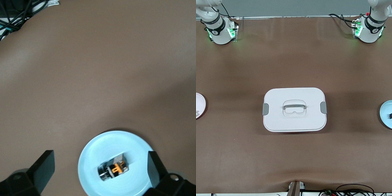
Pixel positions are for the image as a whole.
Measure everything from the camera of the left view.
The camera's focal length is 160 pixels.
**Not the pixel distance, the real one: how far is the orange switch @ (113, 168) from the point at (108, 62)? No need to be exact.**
Around 9 in.

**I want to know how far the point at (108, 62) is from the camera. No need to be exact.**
Around 15 in.

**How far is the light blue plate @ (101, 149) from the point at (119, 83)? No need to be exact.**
Around 6 in.

